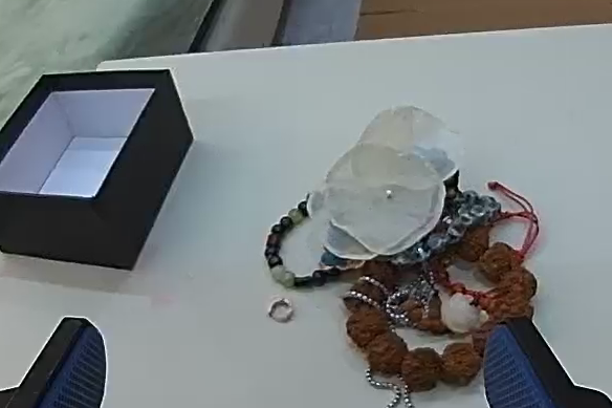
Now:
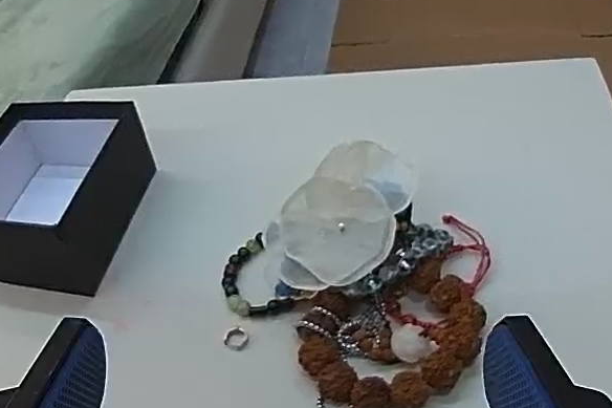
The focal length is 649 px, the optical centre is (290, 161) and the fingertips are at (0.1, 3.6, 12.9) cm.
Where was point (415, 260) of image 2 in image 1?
[464, 228]
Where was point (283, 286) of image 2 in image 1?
[329, 256]
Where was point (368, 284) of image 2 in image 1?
[417, 253]
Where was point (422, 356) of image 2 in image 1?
[473, 326]
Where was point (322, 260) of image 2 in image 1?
[369, 229]
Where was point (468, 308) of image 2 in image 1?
[519, 277]
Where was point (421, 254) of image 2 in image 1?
[469, 221]
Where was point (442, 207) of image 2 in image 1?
[488, 173]
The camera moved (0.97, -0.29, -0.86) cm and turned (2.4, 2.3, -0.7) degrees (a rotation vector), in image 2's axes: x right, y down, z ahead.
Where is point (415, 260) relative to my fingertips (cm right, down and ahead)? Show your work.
Match in image 1: (464, 228)
Lens distortion: too large to triangulate
Estimated depth: about 31.6 cm
Right of the camera = (x - centre x) * depth / focal length = (415 - 290) * 31.6 / 649 = 6.1 cm
Down from the camera = (y - centre y) * depth / focal length = (260 - 161) * 31.6 / 649 = 4.8 cm
From the fingertips = (right, down, depth) - fingertips = (6.1, 4.8, 31.6) - (0.1, 3.6, 12.9) = (6.0, 1.2, 18.7) cm
Would closing now pinch that exact spot? no
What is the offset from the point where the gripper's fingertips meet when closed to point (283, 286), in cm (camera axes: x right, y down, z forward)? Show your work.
Match in image 1: (329, 256)
Lens distortion: small
Without the rotation = (329, 256) rotated by (-2.4, -2.3, 0.7) degrees = (302, 284)
Disparity in x = 302 - 283 = 19 px
Pixels from centre = 302 - 290 = 12 px
Depth = (focal length * move right - pixels from centre * move ahead) / disparity = (649 * 0.97 - 12 * (-0.86)) / 19 = (629.53 - (-10.32)) / 19 = 639.85 / 19 = 33.7 cm
Right of the camera = (x - centre x) * depth / focal length = (283 - 290) * 33.7 / 649 = -0.4 cm
Down from the camera = (y - centre y) * depth / focal length = (286 - 161) * 33.7 / 649 = 6.5 cm
From the fingertips = (right, down, depth) - fingertips = (-0.4, 6.5, 33.7) - (0.1, 3.6, 12.9) = (-0.5, 2.9, 20.8) cm
Would closing now pinch that exact spot? no
